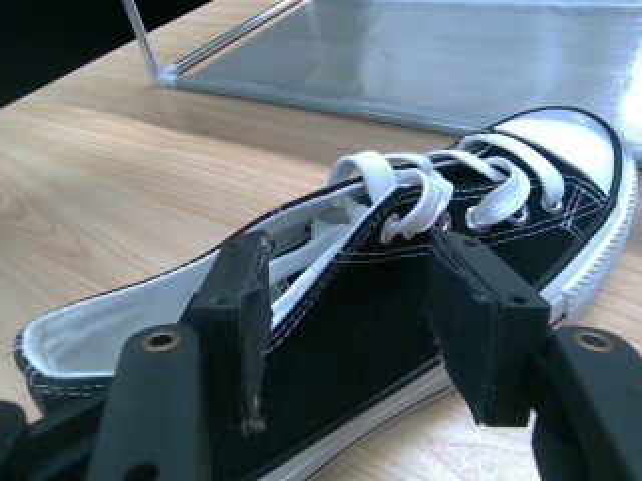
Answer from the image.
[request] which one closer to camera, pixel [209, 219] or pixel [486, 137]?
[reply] pixel [486, 137]
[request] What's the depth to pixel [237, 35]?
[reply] 477mm
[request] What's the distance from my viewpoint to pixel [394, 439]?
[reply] 157mm
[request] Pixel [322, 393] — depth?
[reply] 130mm
